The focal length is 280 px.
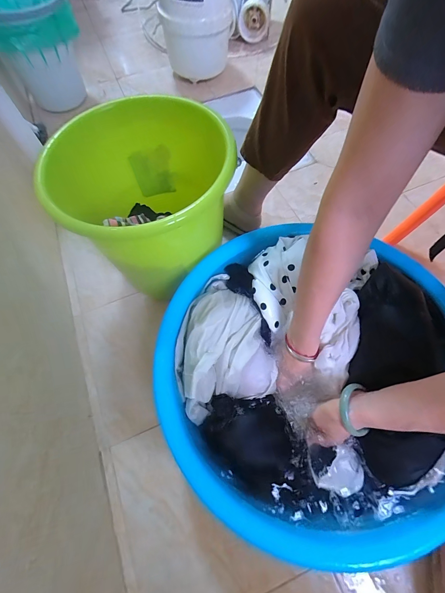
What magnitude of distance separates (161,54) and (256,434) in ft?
4.191

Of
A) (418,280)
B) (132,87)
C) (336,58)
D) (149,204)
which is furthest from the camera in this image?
(132,87)

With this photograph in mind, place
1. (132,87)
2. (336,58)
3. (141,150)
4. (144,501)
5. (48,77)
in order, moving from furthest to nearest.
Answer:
(132,87)
(48,77)
(141,150)
(144,501)
(336,58)

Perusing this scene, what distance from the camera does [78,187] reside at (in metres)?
0.506

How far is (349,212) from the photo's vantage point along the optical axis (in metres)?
0.294

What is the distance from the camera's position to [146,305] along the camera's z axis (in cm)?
65.6

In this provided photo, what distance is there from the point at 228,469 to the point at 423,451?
0.834ft

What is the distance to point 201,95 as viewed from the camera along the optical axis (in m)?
1.012

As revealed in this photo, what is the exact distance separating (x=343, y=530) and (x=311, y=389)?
0.566 ft

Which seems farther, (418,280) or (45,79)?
(45,79)

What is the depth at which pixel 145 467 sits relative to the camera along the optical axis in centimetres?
52.9

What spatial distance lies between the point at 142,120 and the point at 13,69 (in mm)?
670

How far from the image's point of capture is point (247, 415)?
0.411 metres

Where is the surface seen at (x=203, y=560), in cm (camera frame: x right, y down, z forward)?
(-3.2, 43.7, 46.5)

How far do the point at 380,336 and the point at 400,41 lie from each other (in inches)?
14.10

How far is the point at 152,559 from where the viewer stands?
0.465 m

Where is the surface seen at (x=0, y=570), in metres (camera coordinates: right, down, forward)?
(-0.217, 0.268, 0.276)

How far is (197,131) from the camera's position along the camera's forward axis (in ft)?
1.913

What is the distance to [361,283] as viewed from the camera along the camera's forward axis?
1.495 feet

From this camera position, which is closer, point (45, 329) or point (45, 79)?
point (45, 329)

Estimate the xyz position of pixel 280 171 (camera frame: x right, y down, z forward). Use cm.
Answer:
(11.2, -24.1, 53.9)

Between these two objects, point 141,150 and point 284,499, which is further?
point 141,150

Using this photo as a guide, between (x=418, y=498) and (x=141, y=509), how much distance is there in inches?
17.24
